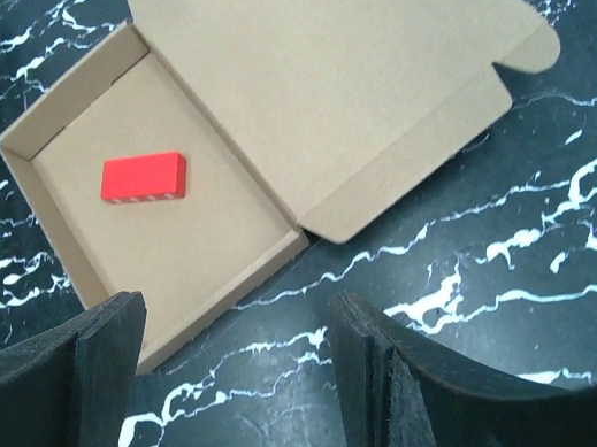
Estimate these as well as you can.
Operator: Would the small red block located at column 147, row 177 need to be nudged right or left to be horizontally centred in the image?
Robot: right
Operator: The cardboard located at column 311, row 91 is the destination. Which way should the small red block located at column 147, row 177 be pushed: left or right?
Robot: right
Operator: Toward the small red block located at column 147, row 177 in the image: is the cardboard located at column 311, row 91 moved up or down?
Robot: down
